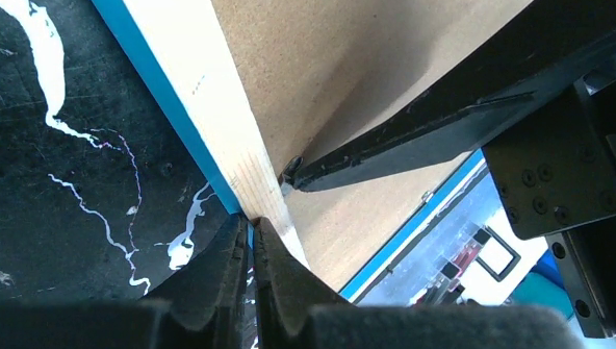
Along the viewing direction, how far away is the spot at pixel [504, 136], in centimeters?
Roughly 17.3 centimeters
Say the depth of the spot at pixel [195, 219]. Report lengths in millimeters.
Roughly 154 millimeters
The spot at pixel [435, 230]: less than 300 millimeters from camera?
No
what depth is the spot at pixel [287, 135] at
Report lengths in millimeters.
Roughly 145 millimeters
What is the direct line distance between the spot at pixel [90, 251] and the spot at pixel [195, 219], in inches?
Roughly 1.5 inches
